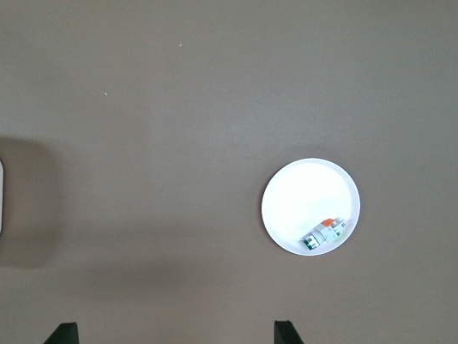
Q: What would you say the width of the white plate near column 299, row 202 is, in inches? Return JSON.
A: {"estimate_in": 7.3}
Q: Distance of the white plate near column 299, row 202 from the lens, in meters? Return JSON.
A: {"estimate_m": 0.635}
